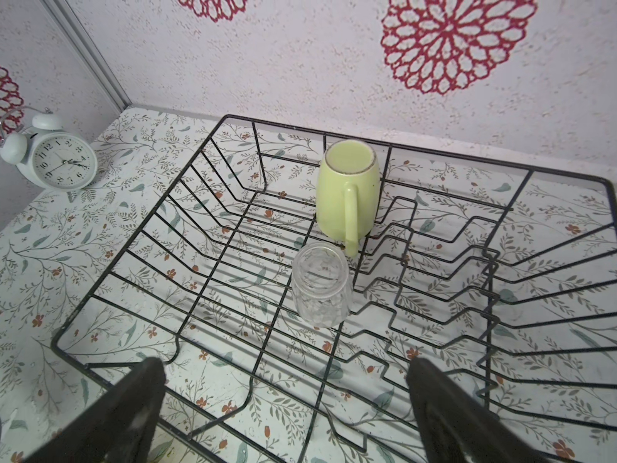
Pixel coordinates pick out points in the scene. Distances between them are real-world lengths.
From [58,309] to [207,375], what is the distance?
273 mm

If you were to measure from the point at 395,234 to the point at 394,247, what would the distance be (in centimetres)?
2.1

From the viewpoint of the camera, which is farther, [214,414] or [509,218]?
[509,218]

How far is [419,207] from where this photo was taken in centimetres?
41.3

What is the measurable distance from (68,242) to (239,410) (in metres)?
0.420

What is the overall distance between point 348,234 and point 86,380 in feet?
1.251

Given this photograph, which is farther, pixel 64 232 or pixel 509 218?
pixel 64 232

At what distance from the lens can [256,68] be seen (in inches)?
19.00

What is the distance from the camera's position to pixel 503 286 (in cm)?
34.5

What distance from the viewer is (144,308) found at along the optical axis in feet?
1.192

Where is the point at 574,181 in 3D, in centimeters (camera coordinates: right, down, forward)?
(39.0, -6.9, 41.6)

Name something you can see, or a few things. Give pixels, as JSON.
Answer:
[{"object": "clear glass", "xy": [321, 284]}]

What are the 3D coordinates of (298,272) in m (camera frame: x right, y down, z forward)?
(-0.012, 0.039, 0.268)

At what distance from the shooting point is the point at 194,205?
0.454 meters

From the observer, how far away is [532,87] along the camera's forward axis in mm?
379

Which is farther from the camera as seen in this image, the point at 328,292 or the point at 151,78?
the point at 151,78

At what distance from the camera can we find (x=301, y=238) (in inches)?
15.81

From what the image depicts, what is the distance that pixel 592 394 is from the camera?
28.6 cm
